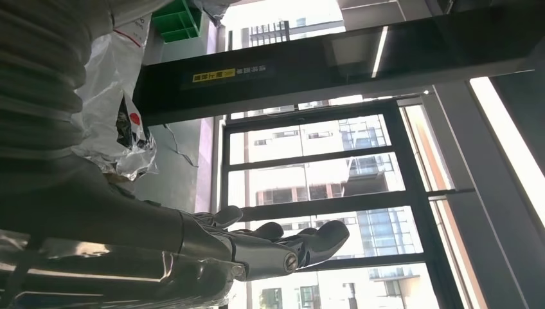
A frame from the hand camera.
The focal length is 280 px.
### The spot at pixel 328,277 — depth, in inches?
about 98.1 in

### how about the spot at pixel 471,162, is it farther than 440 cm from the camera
no

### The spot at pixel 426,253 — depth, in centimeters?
about 236.3 cm

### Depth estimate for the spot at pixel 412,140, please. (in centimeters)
about 289.1 cm

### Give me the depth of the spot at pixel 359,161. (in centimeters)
about 289.9 cm

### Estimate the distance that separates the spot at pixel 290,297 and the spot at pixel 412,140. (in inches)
about 78.5 in

